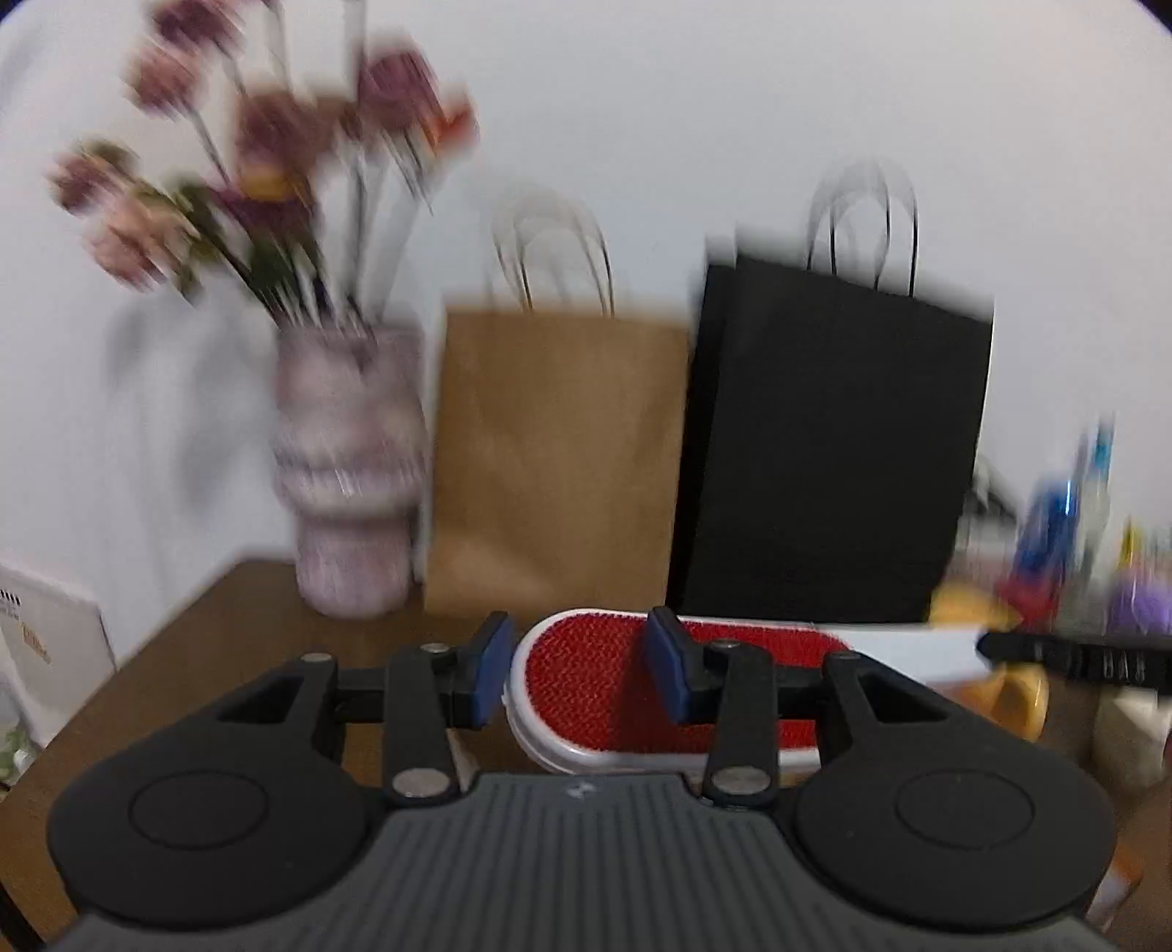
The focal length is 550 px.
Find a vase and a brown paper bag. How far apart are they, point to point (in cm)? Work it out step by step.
Vase: pixel (351, 431), depth ≈ 37.3 cm
Brown paper bag: pixel (559, 428), depth ≈ 43.4 cm
Difference in the image plane ≈ 15.0 cm
Depth difference = 43.4 − 37.3 = 6.1 cm
Distance = √(difference in the image plane² + depth difference²) = √(15.0² + 6.1²) = 16.2 cm
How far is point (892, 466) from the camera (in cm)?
39.6
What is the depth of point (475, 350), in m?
0.439
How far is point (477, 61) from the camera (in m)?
0.389
